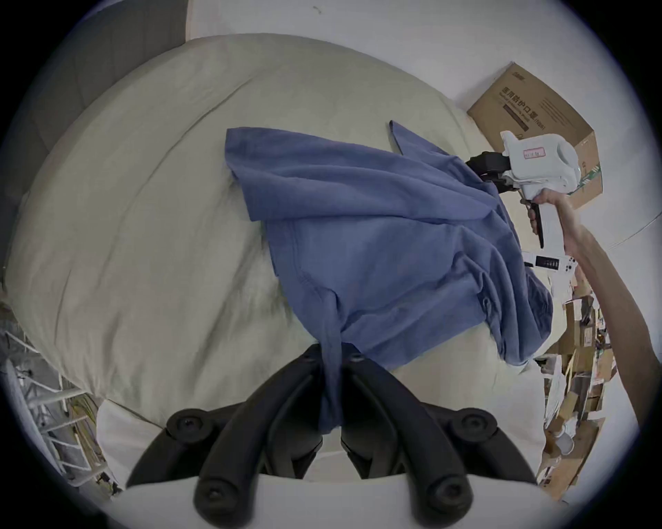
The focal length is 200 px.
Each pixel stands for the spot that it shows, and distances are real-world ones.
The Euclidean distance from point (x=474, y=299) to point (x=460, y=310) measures 0.033 meters.
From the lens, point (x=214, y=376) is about 0.096 meters away.
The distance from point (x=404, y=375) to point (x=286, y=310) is 0.117 meters.
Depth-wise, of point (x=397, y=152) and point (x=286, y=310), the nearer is point (x=286, y=310).
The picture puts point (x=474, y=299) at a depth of 0.190 meters.
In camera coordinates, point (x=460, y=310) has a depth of 0.178 meters.
